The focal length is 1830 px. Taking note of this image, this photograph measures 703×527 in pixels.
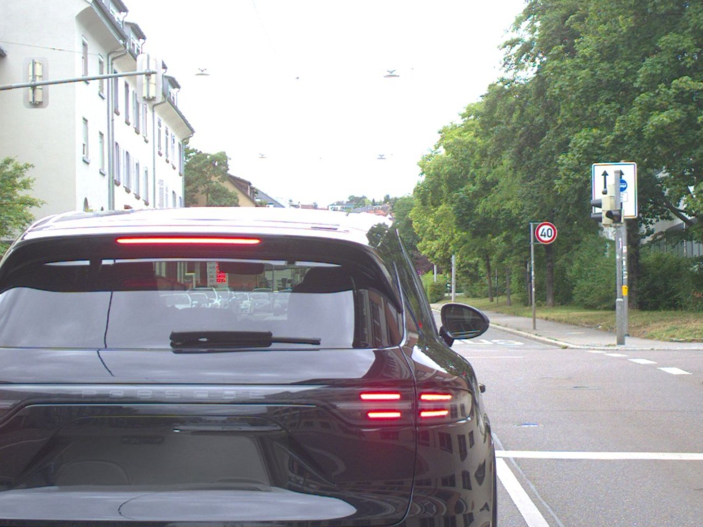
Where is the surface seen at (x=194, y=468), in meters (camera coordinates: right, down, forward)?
(-0.46, 0.59, 5.33)

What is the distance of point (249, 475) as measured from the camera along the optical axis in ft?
17.6

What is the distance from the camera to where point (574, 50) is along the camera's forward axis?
152ft

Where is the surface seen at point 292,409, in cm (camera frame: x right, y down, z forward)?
(-17, 42, 535)

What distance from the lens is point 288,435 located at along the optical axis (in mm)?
5252

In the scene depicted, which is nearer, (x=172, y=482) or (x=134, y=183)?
(x=172, y=482)

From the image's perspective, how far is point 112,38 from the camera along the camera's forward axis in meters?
73.8

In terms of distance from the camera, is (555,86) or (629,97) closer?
(629,97)

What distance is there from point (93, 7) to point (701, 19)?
32.5 meters

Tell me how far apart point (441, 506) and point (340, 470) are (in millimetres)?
350

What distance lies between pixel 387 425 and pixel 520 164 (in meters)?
57.5

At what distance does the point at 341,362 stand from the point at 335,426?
0.64 feet

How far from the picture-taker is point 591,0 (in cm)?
5328

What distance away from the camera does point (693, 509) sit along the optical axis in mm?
11228

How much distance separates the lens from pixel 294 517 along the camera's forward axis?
5.42 metres

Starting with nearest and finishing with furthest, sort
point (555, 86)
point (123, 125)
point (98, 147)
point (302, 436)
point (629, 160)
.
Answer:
point (302, 436) → point (629, 160) → point (555, 86) → point (98, 147) → point (123, 125)

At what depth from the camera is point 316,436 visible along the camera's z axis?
17.3 feet

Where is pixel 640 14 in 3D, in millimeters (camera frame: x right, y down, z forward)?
(6814, -5837, 43144)

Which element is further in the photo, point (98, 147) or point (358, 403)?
point (98, 147)

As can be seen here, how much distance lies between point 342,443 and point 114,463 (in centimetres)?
66

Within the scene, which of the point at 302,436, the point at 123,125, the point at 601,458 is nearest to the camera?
the point at 302,436

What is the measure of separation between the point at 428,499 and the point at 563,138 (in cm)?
4672

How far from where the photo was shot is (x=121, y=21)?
2843 inches
